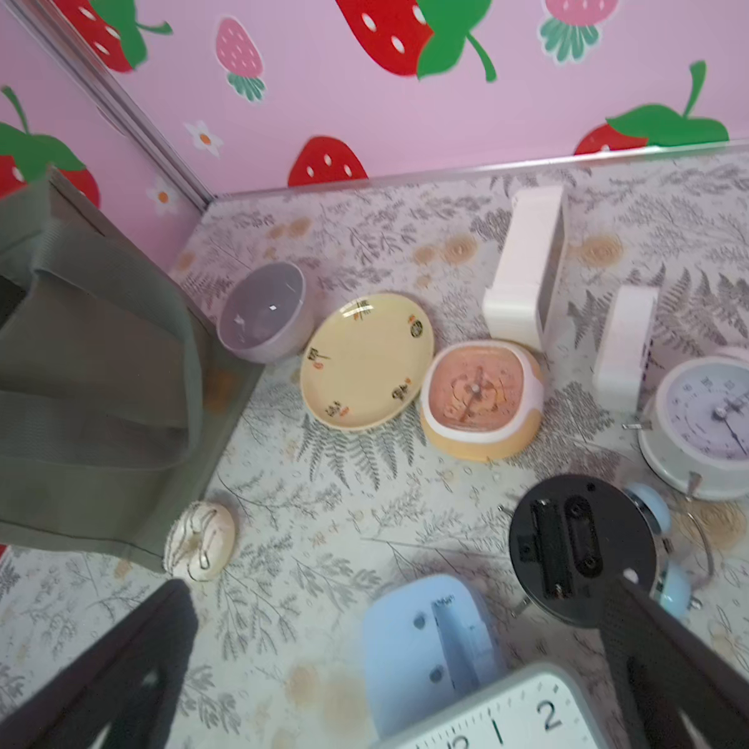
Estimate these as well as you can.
**Question:** Ignoring left-right and up-down, how far ahead of the fingers along the approach axis is the yellow plate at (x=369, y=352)? Report lengths in mm. Reply in plain English.
**Answer:** Along the tool axis, the yellow plate sits beyond the tool tip by 353 millimeters.

**Question:** How deep is the alarm clock at (x=723, y=419) relative to the fingertips, in the gripper's pointing direction? Report lengths in mm. Reply in plain English.
**Answer:** The forward offset of the alarm clock at (x=723, y=419) from the gripper's fingertips along the approach axis is 168 millimeters.

**Question:** Left or right: where is the alarm clock at (x=723, y=419) relative to the jaws? Reply in plain English.
**Answer:** From the hand's current position, the alarm clock at (x=723, y=419) is to the right.

**Question:** How big is the sideways gap from the hand to the yellow plate, and which way? Report lengths in mm. Reply in plain English.
**Answer:** Measured left/right from the fingertips, the yellow plate sits 34 millimeters left.

